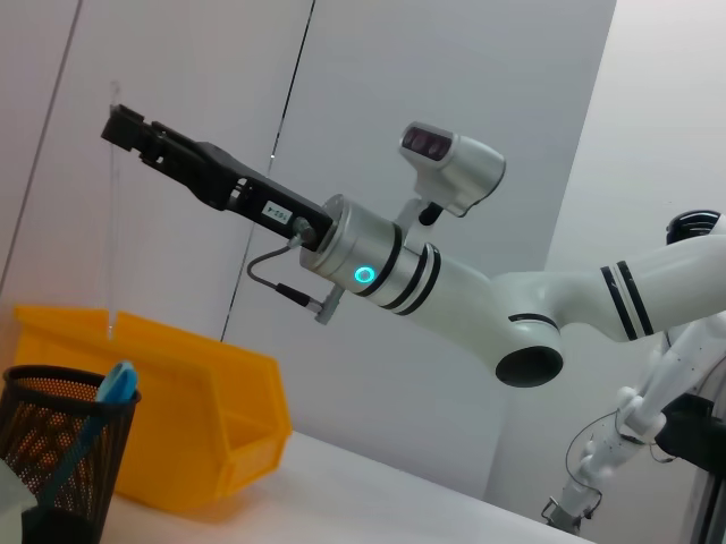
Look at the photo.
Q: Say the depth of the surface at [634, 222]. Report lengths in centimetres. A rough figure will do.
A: 235 cm.
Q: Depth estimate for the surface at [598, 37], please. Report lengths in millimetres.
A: 896 mm.
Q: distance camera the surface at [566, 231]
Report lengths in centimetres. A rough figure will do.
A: 241 cm.
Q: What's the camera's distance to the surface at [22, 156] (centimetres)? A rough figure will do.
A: 59 cm.
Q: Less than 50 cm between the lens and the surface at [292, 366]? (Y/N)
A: N.
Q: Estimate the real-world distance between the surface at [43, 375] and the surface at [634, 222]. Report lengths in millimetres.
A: 2219 mm.
